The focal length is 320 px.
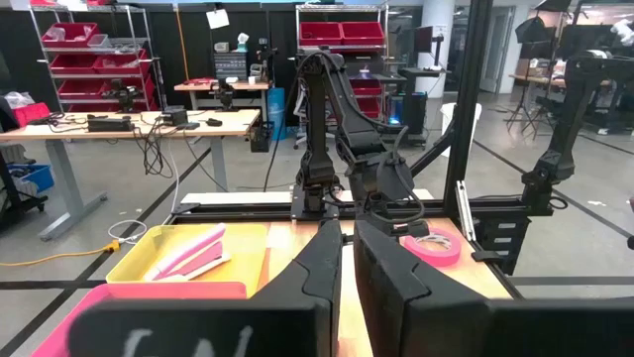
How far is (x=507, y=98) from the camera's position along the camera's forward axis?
5.087 meters

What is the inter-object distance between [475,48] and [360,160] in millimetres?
401

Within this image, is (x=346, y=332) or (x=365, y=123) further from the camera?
(x=365, y=123)

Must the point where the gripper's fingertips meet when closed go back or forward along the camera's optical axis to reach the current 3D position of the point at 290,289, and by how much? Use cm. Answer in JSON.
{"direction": "back", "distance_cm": 4.7}

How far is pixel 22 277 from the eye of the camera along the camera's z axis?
76.90 inches

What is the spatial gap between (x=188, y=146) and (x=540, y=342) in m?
4.290

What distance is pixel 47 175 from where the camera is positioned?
117.44 inches

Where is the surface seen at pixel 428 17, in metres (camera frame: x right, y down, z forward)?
(1.308, -1.974, 3.829)

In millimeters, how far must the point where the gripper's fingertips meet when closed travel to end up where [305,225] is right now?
718

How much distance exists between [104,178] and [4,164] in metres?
0.950

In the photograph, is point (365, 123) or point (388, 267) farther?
point (365, 123)

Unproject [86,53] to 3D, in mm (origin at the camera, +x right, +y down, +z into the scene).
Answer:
(-2768, -1526, 3766)

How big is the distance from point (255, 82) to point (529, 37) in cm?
372.1

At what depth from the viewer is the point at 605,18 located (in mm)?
3615

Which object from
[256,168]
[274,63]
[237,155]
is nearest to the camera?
[256,168]

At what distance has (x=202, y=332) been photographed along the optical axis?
0.116ft

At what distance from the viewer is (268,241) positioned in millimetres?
758

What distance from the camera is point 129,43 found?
3.804 metres

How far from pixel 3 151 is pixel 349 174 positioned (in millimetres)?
3236

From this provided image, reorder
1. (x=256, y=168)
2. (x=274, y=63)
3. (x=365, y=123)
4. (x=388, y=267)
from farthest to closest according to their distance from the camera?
1. (x=274, y=63)
2. (x=256, y=168)
3. (x=365, y=123)
4. (x=388, y=267)

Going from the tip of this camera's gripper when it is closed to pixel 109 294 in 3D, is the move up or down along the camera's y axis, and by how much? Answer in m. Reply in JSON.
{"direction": "down", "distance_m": 0.167}

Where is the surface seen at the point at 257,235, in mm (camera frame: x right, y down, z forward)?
(-151, 130, 775)

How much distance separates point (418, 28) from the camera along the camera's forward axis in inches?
140.07

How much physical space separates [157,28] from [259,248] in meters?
4.250

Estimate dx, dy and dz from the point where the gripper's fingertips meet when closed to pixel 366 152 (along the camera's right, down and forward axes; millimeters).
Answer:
(70, -70, 449)

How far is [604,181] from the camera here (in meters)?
3.067

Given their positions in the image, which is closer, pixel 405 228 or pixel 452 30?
pixel 405 228
